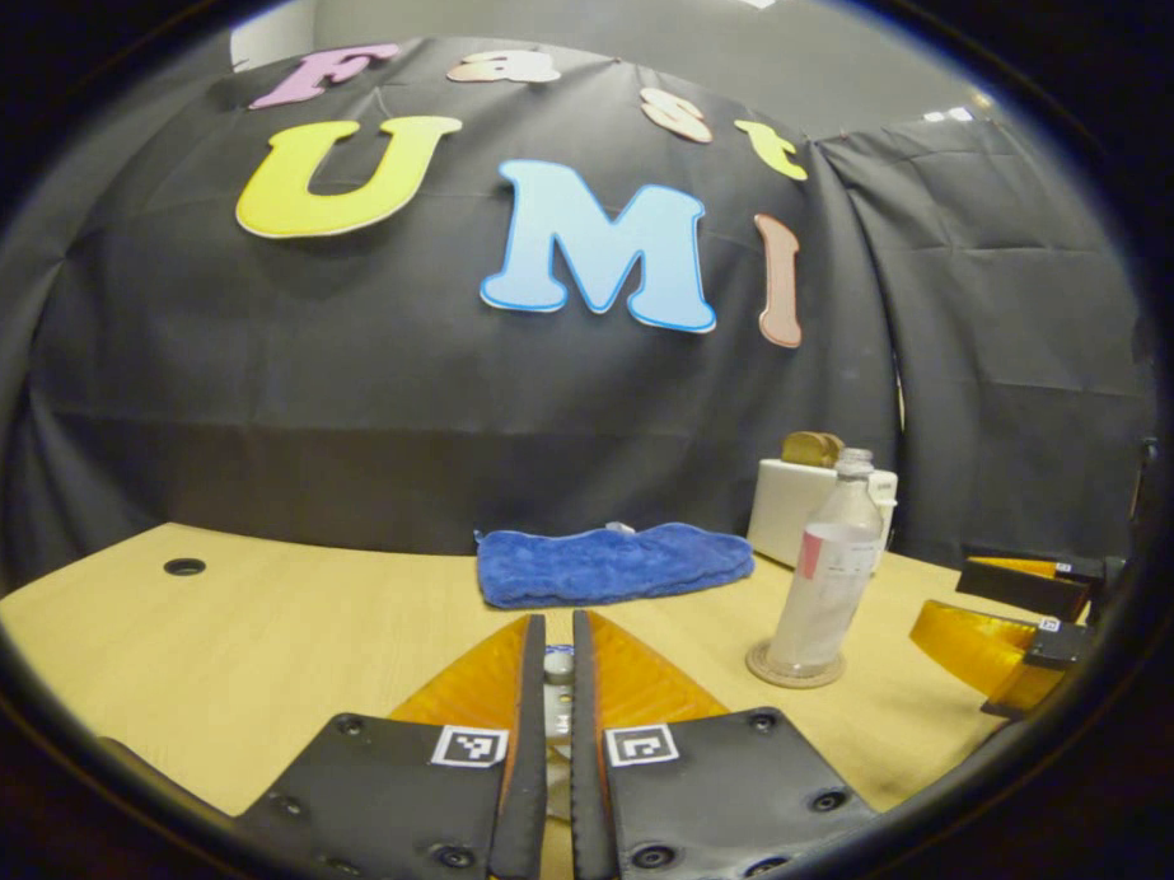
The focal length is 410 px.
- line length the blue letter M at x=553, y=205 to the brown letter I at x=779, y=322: 18.9 in.
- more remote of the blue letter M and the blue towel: The blue letter M.
